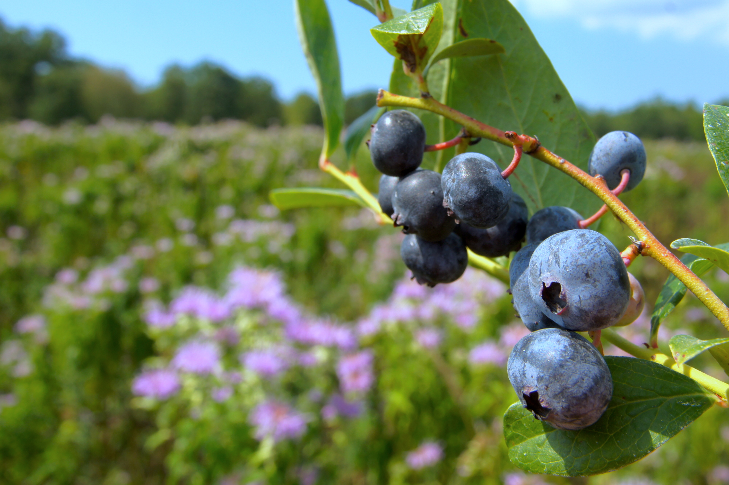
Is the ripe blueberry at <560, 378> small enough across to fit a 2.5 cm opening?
yes

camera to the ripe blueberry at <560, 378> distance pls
~6.3 cm

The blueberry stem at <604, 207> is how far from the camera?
~8.1 cm

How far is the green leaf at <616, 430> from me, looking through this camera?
~6.7 cm

